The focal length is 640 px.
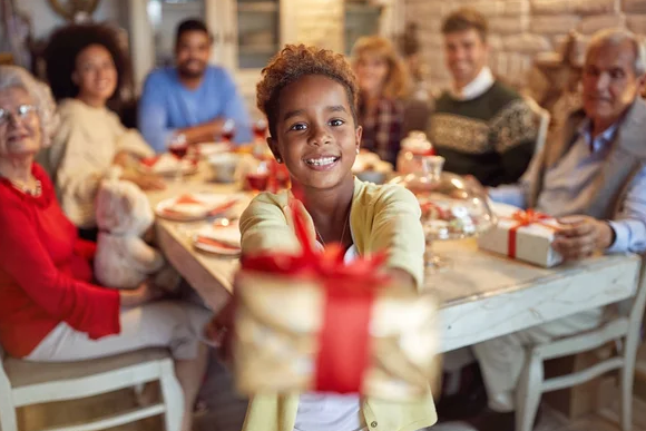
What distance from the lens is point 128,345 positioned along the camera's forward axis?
161cm

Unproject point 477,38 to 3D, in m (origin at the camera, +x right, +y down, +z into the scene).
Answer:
(0.62, -0.71, 2.56)

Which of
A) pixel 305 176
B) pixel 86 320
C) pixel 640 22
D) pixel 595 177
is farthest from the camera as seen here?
pixel 640 22

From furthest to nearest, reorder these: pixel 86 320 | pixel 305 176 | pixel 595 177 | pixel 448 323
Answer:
1. pixel 595 177
2. pixel 86 320
3. pixel 448 323
4. pixel 305 176

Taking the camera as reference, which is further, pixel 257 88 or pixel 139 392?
pixel 139 392

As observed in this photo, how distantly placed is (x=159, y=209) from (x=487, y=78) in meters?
1.44

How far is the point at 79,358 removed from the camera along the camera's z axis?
156 centimetres

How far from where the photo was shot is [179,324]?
5.51 feet

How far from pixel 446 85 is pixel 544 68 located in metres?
0.92

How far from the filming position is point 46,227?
1.60 metres

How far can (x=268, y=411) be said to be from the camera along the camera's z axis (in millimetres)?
1014

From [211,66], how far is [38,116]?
1656 millimetres

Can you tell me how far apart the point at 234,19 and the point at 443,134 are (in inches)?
78.4

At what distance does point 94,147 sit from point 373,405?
5.36ft

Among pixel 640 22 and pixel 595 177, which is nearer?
pixel 595 177

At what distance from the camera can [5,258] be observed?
1.44 m

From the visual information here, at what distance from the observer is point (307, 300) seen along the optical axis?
0.55 m

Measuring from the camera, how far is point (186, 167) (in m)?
2.42

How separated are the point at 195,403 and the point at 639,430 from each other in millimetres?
1396

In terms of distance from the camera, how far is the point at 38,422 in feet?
6.71

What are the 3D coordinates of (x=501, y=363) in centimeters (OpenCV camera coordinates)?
(47, 39, 168)

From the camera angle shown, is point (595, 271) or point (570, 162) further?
point (570, 162)

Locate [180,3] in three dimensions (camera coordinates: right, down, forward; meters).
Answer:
(-0.89, -1.33, 4.00)
